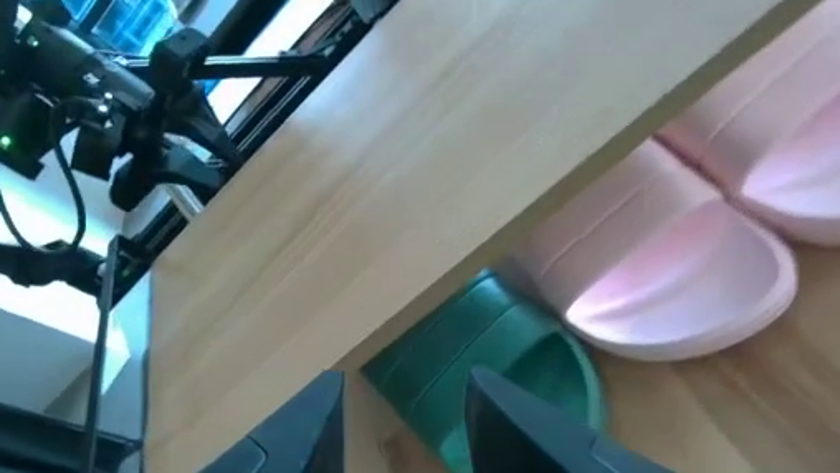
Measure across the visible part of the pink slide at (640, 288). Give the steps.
Real span: about 9.0 cm
Endpoints: (596, 344), (718, 192)
Span in the image = sqrt((718 - 596)^2 + (344 - 192)^2) = 195 px
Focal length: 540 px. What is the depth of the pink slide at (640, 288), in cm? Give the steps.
Distance from the camera = focal length * real span / span in the image = 540 * 9.0 / 195 = 24.9 cm
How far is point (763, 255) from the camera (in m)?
0.244
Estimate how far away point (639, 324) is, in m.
0.270
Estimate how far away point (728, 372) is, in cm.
25.3
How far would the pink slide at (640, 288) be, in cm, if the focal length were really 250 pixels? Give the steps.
Distance from the camera = focal length * real span / span in the image = 250 * 9.0 / 195 = 11.5 cm
